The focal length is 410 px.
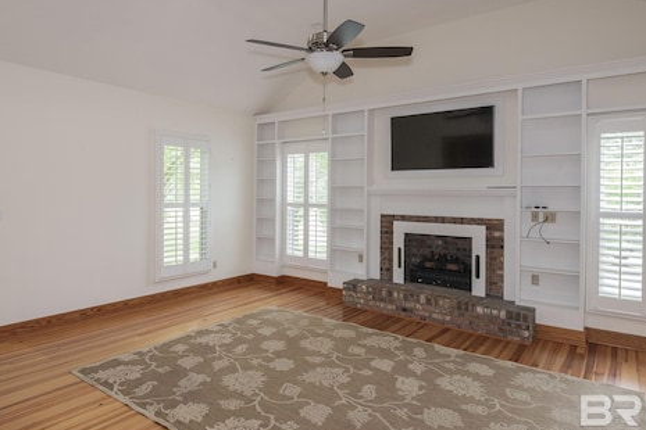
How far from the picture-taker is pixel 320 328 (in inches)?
187

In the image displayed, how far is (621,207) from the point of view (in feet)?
14.5

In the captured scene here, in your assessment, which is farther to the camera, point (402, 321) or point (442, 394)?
point (402, 321)

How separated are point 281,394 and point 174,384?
2.82 feet

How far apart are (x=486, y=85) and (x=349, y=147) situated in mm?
2037

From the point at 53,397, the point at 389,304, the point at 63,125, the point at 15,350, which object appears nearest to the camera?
the point at 53,397

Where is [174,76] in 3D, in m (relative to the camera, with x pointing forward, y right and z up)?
(5.21, -2.01, 1.86)

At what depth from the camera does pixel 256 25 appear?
485 centimetres

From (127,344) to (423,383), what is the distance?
2.82 m

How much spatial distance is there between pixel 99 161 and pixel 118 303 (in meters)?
1.86

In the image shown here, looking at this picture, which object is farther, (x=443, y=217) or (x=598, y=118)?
(x=443, y=217)

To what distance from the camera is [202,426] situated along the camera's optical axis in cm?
270

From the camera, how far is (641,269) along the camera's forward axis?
14.4 feet

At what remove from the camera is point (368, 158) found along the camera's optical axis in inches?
233

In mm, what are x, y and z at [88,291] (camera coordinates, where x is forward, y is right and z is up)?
(4817, -2910, -951)

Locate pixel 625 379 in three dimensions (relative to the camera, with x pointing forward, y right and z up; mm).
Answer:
(3834, 2509, -1366)

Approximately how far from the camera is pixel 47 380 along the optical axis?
318cm

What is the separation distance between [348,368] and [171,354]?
64.3 inches

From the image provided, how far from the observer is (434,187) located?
541cm

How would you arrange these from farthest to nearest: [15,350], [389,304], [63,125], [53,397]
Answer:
[389,304] → [63,125] → [15,350] → [53,397]

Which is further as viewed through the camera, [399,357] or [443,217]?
[443,217]

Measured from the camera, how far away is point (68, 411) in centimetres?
278

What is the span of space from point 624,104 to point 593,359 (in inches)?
98.1
